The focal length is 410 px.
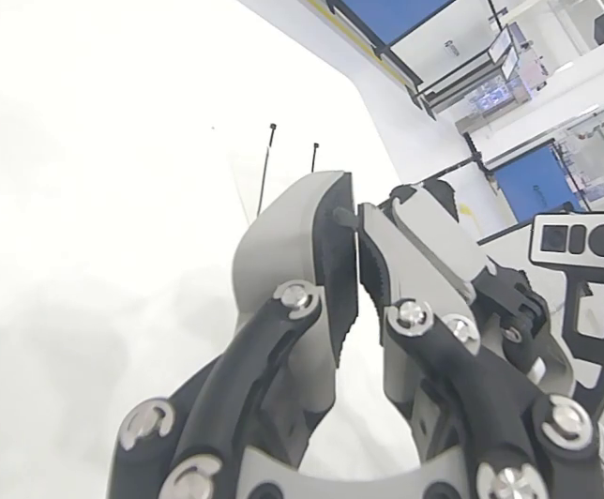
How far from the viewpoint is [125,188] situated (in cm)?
27.3

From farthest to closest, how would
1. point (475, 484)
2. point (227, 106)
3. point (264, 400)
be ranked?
1. point (227, 106)
2. point (264, 400)
3. point (475, 484)

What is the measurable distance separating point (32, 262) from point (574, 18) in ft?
14.573

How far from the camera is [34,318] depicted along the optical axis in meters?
0.216

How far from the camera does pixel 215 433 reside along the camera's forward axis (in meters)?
0.074

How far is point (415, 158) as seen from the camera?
2755 millimetres

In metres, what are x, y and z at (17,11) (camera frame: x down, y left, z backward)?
(-0.145, 0.169, -0.248)

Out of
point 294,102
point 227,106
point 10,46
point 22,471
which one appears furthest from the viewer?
point 294,102

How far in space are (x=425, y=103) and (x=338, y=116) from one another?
3012 millimetres

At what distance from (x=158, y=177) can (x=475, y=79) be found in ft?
10.822

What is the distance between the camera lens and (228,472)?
7.0 cm

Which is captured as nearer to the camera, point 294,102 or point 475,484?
point 475,484

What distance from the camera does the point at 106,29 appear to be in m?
0.298

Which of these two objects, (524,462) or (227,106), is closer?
(524,462)

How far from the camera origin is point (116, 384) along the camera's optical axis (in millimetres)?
239

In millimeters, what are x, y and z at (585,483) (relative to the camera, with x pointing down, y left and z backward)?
(35, -44, -67)

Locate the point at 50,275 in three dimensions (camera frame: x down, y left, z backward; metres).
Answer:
(0.008, 0.122, -0.226)

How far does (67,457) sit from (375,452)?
25.1 cm

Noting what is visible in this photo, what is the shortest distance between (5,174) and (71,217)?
0.036 metres

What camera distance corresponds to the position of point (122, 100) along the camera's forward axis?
291 millimetres

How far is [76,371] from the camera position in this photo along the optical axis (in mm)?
225

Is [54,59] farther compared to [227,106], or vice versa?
[227,106]

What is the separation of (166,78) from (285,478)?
1.093 ft
